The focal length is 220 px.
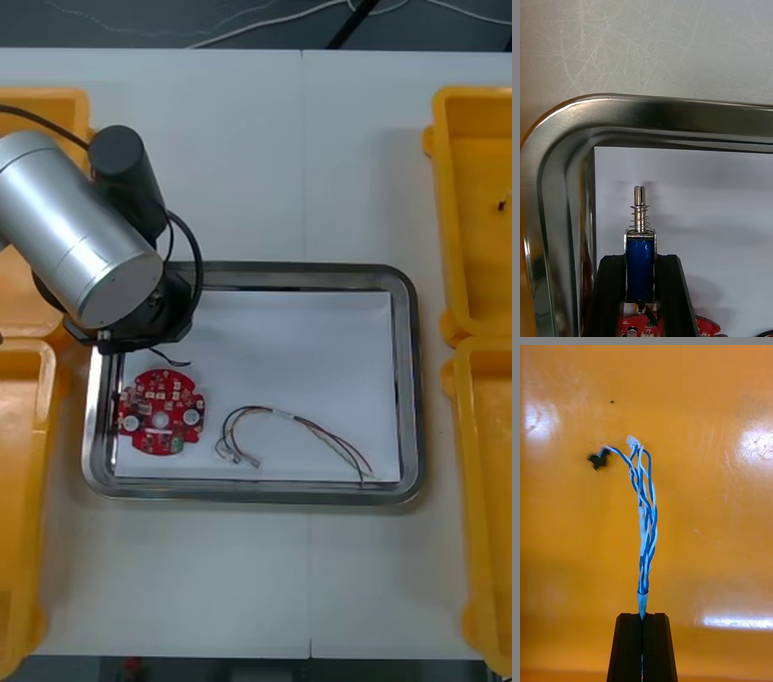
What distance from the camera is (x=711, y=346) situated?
0.126 metres

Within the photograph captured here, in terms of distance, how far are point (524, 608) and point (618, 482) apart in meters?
0.113

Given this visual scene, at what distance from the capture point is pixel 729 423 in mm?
137

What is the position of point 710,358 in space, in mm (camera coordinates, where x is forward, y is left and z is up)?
(128, -38, 90)

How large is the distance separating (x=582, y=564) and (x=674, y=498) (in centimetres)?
7.7

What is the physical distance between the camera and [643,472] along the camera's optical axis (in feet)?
0.458

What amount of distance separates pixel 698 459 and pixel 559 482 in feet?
0.291

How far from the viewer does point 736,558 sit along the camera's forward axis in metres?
0.157

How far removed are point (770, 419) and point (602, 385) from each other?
0.105 meters

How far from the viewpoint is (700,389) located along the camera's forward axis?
13.1 cm

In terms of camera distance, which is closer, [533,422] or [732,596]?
[533,422]

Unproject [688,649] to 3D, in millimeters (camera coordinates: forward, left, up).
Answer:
(172, -32, -105)

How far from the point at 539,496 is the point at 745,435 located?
0.136m

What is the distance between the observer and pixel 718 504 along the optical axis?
148mm

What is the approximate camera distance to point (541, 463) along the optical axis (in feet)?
0.443

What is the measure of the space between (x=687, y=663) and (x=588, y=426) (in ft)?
0.619

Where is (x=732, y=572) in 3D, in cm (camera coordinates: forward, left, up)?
(15.9, -6.2, -4.2)

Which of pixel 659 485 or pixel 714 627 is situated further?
pixel 714 627

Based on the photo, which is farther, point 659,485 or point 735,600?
point 735,600

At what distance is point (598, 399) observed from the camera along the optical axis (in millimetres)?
129

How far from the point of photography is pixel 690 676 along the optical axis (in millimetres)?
177
